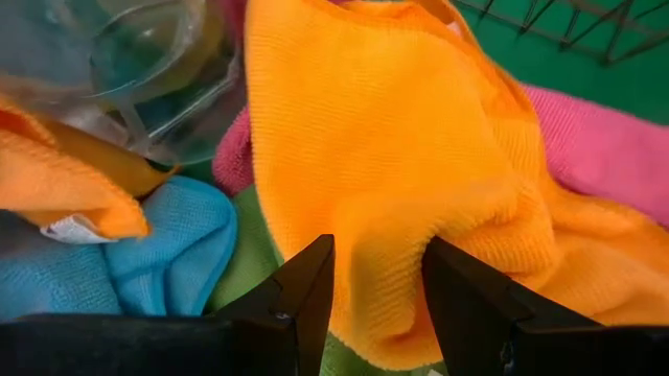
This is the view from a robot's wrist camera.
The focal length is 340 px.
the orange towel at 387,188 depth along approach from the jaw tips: 1.7 cm
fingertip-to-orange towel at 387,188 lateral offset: right 0.7 cm
